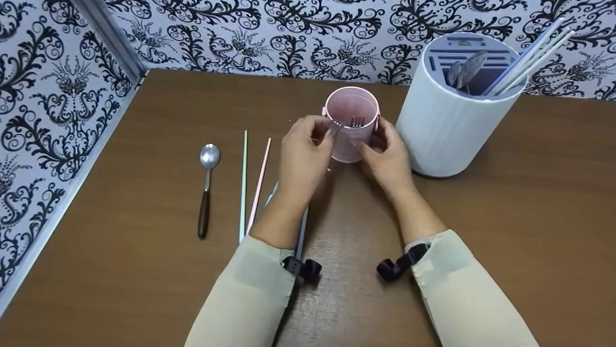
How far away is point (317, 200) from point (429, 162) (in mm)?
212

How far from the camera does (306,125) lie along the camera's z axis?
433 millimetres

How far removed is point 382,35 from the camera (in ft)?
1.85

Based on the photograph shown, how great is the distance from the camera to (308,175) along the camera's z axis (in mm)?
411

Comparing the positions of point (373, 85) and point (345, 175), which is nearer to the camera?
point (345, 175)

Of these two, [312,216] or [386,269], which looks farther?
[312,216]

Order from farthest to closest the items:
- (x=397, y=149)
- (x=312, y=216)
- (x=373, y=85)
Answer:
1. (x=373, y=85)
2. (x=312, y=216)
3. (x=397, y=149)

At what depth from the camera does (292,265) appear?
40.7 centimetres

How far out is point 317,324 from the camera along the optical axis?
443 millimetres

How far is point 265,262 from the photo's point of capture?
0.38 m

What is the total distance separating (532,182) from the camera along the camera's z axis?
0.53m

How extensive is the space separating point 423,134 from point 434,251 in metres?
0.18

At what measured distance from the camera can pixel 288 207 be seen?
40.3 centimetres

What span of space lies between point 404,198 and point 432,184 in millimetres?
123

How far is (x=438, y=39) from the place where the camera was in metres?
0.44

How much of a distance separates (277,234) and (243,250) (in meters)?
0.05

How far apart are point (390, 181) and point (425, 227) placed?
0.09 meters

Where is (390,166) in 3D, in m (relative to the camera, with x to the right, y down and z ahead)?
(0.135, -0.012, 0.474)

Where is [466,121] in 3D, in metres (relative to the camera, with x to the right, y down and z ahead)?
(0.224, -0.073, 0.402)

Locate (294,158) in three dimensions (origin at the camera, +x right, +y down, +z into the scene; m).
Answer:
(-0.018, -0.021, 0.414)

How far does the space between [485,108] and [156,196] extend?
1.837 feet

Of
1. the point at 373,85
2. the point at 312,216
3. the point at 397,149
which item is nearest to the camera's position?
the point at 397,149
